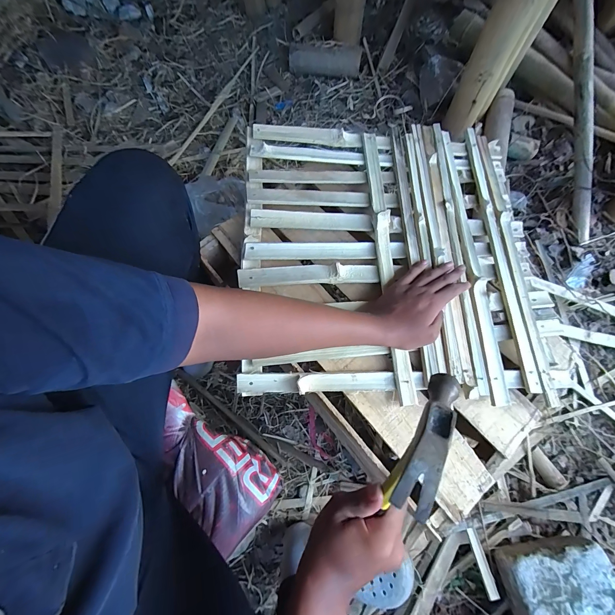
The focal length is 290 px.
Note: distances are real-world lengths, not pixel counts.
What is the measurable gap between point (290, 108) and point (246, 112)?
15.7 cm

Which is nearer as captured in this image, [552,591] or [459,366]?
[459,366]

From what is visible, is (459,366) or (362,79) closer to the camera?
(459,366)

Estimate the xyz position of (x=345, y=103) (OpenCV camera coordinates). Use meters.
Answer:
(0.137, -0.726, 1.035)

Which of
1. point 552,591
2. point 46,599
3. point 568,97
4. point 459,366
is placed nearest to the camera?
point 46,599

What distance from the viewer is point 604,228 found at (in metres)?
0.883

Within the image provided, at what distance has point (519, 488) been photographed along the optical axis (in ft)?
2.309

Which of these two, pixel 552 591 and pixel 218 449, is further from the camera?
pixel 552 591

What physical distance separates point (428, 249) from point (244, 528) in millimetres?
563

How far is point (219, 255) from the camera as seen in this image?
54.5 centimetres

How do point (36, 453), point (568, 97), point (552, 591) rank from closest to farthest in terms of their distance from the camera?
point (36, 453), point (552, 591), point (568, 97)

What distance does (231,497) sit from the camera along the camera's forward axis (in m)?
0.491

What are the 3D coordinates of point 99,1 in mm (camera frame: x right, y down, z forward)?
(-781, -1148, 1092)

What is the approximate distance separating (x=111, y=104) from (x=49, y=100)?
19.1 cm

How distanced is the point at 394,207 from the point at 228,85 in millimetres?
895

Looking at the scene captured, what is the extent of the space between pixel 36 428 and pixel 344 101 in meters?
1.212

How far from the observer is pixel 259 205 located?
51.9 centimetres

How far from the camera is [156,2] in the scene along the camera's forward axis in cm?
117.3

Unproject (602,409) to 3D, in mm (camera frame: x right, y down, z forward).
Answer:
(751, 260, 742)

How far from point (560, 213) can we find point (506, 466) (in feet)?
2.470

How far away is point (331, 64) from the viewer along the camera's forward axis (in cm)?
105.2

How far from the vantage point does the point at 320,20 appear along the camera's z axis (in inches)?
39.76

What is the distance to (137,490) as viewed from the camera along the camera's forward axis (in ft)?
0.986
